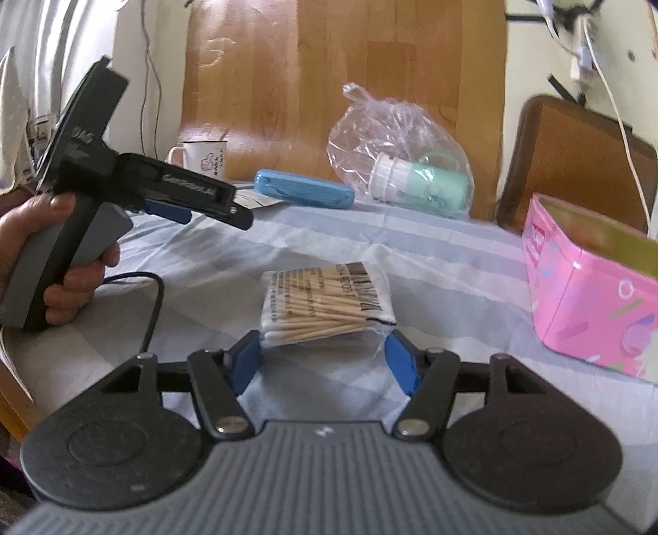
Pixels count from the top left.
What would the blue case at pixel <286, 186> measure tip to tip in cm?
14.1 cm.
I need the width of the blue case at pixel <286, 186>. In cm, please.
3.9 cm.
The blue case at pixel <286, 186> — depth in cm?
41.0 cm.
